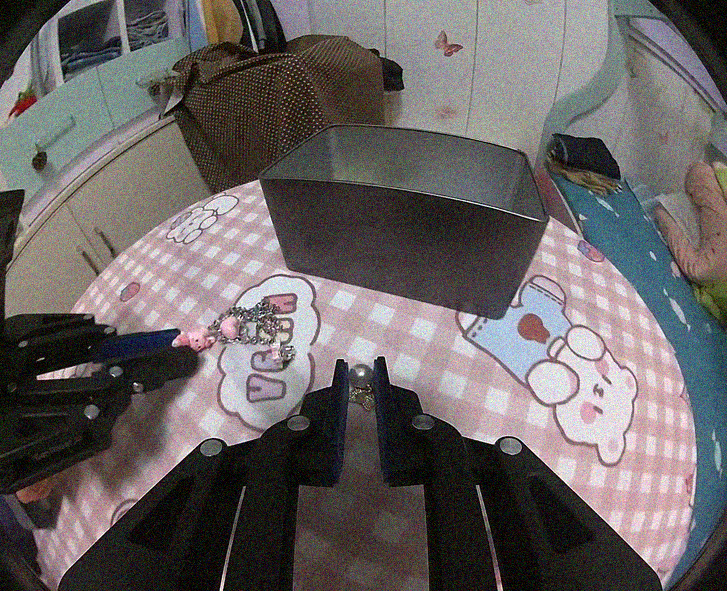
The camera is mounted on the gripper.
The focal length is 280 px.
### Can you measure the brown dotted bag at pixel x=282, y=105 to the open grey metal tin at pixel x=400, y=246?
approximately 23.9 inches

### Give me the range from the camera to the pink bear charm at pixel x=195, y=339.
approximately 5.8 inches

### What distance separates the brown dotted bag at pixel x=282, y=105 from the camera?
approximately 20.3 inches

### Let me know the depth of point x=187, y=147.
approximately 27.3 inches

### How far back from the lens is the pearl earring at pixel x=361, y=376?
approximately 5.1 inches

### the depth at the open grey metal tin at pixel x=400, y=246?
approximately 5.3 inches

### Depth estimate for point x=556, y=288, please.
approximately 6.3 inches

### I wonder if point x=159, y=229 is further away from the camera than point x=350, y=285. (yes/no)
yes

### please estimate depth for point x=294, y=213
approximately 5.6 inches

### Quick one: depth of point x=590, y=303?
approximately 5.9 inches

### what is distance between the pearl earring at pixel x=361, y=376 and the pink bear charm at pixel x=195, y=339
approximately 4.0 inches

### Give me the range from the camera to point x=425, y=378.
approximately 5.2 inches

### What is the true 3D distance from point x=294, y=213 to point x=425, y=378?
approximately 4.2 inches

